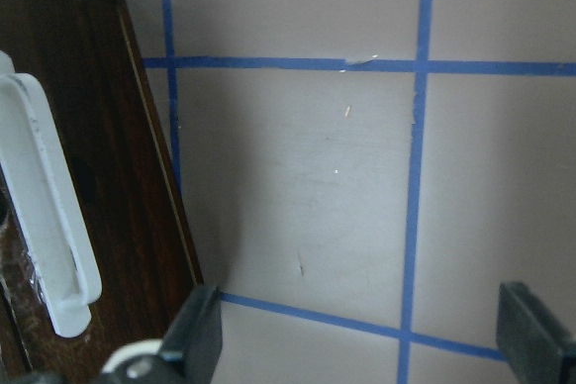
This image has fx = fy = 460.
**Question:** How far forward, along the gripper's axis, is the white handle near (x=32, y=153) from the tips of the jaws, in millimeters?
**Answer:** Looks like 148 mm.

